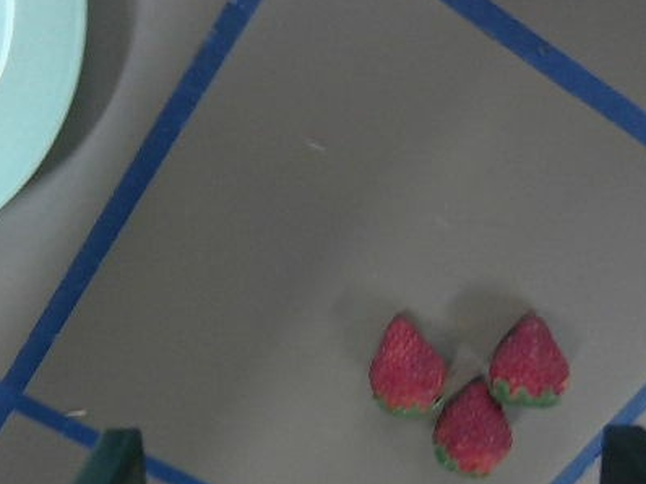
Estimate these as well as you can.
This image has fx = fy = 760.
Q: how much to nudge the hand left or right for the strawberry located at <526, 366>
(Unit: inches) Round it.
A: 3 inches to the right
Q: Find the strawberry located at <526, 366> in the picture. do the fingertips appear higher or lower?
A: lower
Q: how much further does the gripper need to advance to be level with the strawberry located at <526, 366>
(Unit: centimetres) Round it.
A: ~14 centimetres
